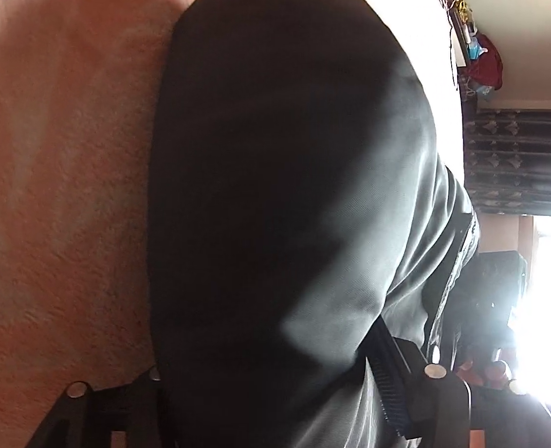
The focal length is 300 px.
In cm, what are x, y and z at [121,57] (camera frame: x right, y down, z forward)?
(-5.1, -5.5, 7.7)

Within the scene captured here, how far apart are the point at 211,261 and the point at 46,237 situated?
50 millimetres

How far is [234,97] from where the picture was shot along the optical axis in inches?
2.91

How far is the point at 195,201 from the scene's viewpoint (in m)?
0.073

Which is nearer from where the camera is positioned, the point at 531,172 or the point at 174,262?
the point at 174,262

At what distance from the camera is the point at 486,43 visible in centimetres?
133.6

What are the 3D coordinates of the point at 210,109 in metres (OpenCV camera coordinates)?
(-0.018, -0.031, 0.075)

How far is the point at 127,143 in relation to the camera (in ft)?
0.275

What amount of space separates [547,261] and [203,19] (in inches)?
110.35

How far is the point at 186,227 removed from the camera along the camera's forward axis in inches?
2.88

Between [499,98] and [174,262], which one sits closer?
[174,262]

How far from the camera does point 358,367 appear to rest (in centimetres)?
8.7

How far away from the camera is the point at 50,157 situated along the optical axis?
2.58 inches

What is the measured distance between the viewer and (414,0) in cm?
37.4

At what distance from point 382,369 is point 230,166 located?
0.076 metres

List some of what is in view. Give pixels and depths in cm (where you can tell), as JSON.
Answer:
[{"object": "black pants", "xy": [287, 207], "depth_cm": 7.0}, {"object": "pink-orange blanket", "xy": [29, 173]}]

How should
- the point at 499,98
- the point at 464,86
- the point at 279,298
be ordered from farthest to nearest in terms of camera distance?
1. the point at 499,98
2. the point at 464,86
3. the point at 279,298

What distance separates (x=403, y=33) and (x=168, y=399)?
42.7 cm
